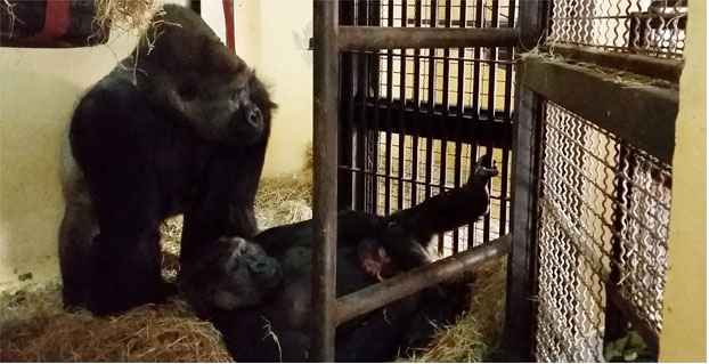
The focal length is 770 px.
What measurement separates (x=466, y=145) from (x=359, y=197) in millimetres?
454

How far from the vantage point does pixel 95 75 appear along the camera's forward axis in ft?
8.79

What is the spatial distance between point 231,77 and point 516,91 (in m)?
1.05

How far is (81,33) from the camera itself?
1814 mm

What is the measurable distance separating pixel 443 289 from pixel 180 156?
3.11ft

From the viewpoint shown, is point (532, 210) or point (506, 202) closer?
point (532, 210)

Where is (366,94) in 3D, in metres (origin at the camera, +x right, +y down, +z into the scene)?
(0.04, -0.33, 2.84)

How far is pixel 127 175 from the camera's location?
7.39 ft

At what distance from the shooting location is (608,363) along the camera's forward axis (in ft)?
4.17

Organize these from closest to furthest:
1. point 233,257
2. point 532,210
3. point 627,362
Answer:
point 627,362 < point 532,210 < point 233,257

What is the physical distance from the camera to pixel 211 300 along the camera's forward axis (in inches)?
81.0

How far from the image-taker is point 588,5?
1503 millimetres

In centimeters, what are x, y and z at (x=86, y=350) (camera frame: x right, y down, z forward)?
(-64, 40, 183)

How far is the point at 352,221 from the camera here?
2359 millimetres

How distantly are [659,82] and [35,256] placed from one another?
2.22 m

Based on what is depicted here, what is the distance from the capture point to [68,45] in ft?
6.14

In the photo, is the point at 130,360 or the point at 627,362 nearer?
the point at 627,362

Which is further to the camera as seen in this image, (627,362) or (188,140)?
(188,140)

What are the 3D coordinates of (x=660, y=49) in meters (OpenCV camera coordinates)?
(0.45, -0.20, 1.13)

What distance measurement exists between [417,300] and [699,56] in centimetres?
138

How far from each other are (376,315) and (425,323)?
0.14 m

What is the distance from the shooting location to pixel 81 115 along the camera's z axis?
7.80 feet

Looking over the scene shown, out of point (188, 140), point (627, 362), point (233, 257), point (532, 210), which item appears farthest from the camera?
point (188, 140)
